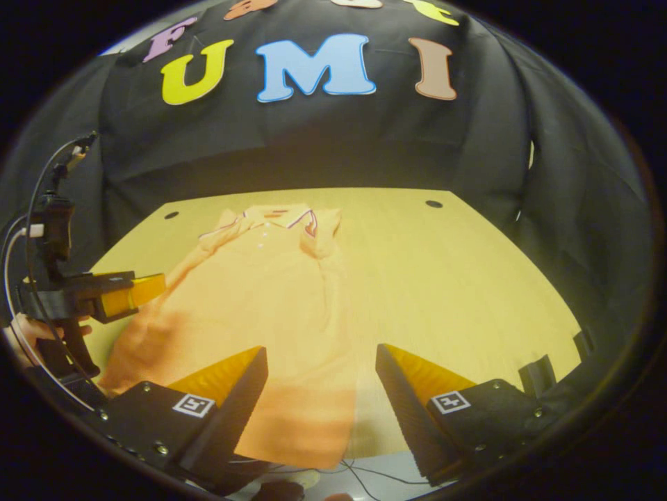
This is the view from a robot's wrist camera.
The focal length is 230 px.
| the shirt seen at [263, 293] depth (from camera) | 31.6 cm. |
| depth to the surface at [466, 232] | 46.4 cm. |
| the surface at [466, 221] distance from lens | 50.9 cm. |
